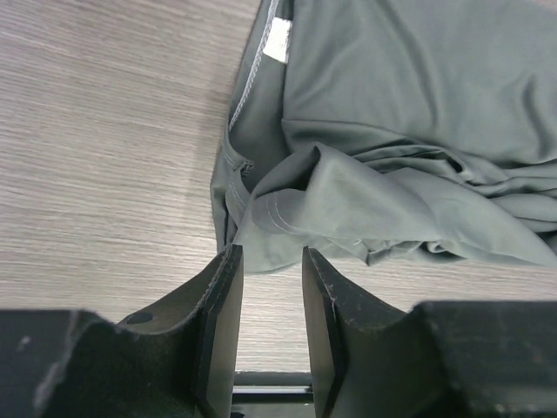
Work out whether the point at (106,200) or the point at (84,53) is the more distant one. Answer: The point at (106,200)
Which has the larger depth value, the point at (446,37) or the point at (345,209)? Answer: The point at (446,37)
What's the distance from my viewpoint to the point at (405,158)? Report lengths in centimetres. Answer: Approximately 24 cm
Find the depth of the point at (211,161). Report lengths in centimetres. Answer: Approximately 23 cm
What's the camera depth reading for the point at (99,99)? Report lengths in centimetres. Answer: Approximately 20 cm
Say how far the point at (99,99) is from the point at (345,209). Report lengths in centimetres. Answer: Approximately 16 cm
